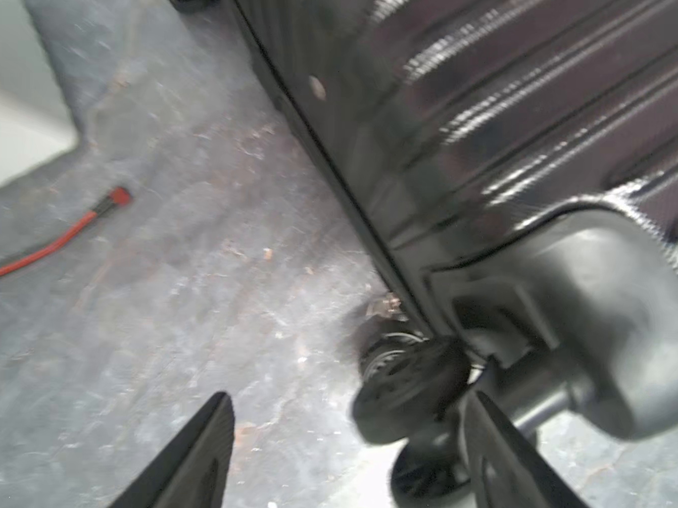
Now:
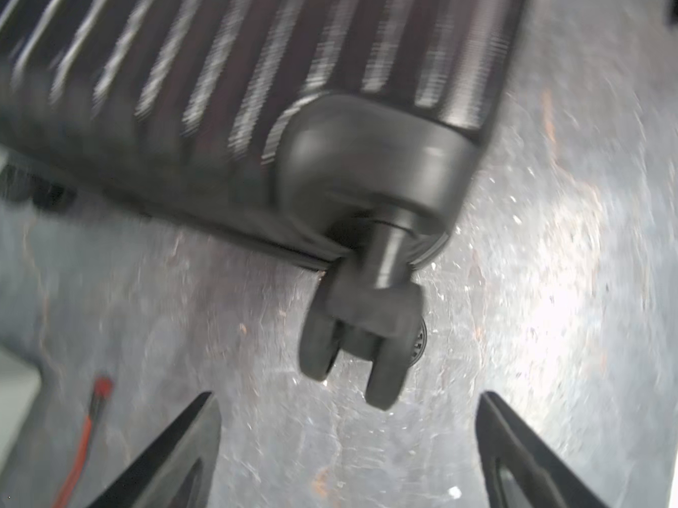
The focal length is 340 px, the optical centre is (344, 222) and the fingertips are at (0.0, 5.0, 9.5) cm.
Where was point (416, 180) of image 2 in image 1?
[636, 367]
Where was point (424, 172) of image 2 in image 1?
[648, 365]
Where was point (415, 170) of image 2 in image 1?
[640, 357]
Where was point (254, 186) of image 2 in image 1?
[474, 236]
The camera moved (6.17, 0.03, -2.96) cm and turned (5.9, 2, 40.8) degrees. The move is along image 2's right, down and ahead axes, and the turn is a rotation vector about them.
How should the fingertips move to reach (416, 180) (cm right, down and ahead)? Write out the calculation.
Same point in image 1: (636, 367)
Lens distortion: small
Corrected for the turn = (636, 367) rotated by (-5.9, -2, -40.8) degrees = (656, 178)
Disparity in x = 656 - 416 = 240 px
Pixels from centre = 656 - 344 = 312 px
Depth = (focal length * move right - pixels from centre * move ahead) / disparity = (340 * 6.17 - 312 * (-2.96)) / 240 = (2097.8 - (-923.52)) / 240 = 3021.32 / 240 = 12.6 cm
Right of the camera = (x - centre x) * depth / focal length = (416 - 344) * 12.6 / 340 = 2.7 cm
Down from the camera = (y - centre y) * depth / focal length = (180 - 222) * 12.6 / 340 = -1.6 cm
From the fingertips = (right, down, depth) - fingertips = (2.7, -1.6, 12.6) - (0.0, 5.0, 9.5) = (2.7, -6.6, 3.1) cm
Between the fingers? no
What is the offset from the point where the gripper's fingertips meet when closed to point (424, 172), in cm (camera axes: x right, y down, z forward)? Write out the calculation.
Same point in image 1: (648, 365)
Lens distortion: small
Corrected for the turn = (648, 365) rotated by (-5.9, -2, -40.8) degrees = (662, 169)
Disparity in x = 662 - 424 = 238 px
Pixels from centre = 662 - 344 = 318 px
Depth = (focal length * move right - pixels from centre * move ahead) / disparity = (340 * 6.17 - 318 * (-2.96)) / 238 = (2097.8 - (-941.28)) / 238 = 3039.08 / 238 = 12.8 cm
Right of the camera = (x - centre x) * depth / focal length = (424 - 344) * 12.8 / 340 = 3.0 cm
Down from the camera = (y - centre y) * depth / focal length = (172 - 222) * 12.8 / 340 = -1.9 cm
From the fingertips = (right, down, depth) - fingertips = (3.0, -1.9, 12.8) - (0.0, 5.0, 9.5) = (3.0, -6.9, 3.3) cm
Between the fingers? no
